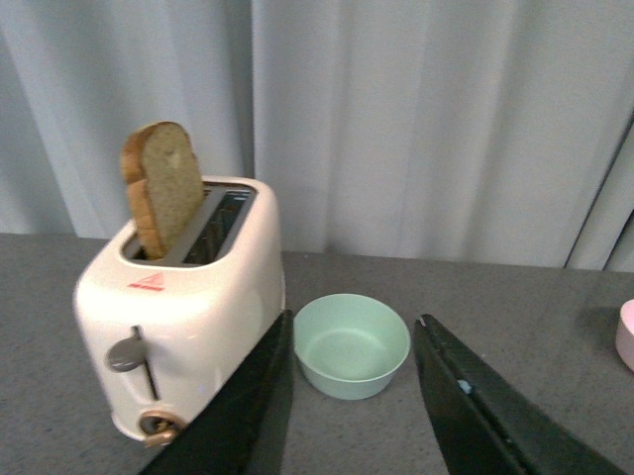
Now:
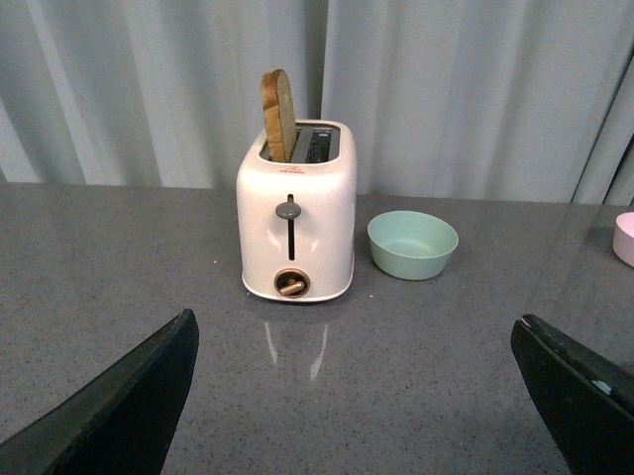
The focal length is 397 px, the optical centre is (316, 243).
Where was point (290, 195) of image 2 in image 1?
[136, 327]
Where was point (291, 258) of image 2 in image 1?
[156, 398]
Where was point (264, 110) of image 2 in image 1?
[125, 187]
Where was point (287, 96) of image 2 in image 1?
[180, 154]
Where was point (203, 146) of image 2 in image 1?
[117, 193]
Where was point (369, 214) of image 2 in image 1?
[312, 285]
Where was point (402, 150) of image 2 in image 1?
[359, 204]
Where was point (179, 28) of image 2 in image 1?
[72, 52]
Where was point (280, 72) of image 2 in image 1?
[159, 128]
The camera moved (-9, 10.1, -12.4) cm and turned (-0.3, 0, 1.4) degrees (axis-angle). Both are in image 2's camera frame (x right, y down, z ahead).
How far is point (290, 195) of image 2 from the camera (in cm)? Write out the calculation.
Match in image 1: (136, 327)
Lens distortion: small
Corrected for the turn = (136, 327) rotated by (0.3, 0, -1.4) degrees = (138, 329)
Parallax in x = 138 − 290 = -152 px
Pixels from centre = 138 − 316 = -178 px
Depth = (focal length × move right − pixels from centre × move ahead) / parallax = (397 × (-9) − (-178) × (-12.4)) / (-152) = (-3573 − 2207.2) / (-152) = -5780.2 / (-152) = 38.0 cm
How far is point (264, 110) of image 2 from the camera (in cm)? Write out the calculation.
Match in image 1: (125, 187)
Lens distortion: small
Corrected for the turn = (125, 187) rotated by (0.3, 0, -1.4) degrees = (124, 190)
Parallax in x = 124 − 264 = -140 px
Pixels from centre = 124 − 316 = -192 px
Depth = (focal length × move right − pixels from centre × move ahead) / parallax = (397 × (-9) − (-192) × (-12.4)) / (-140) = (-3573 − 2380.8) / (-140) = -5953.8 / (-140) = 42.5 cm
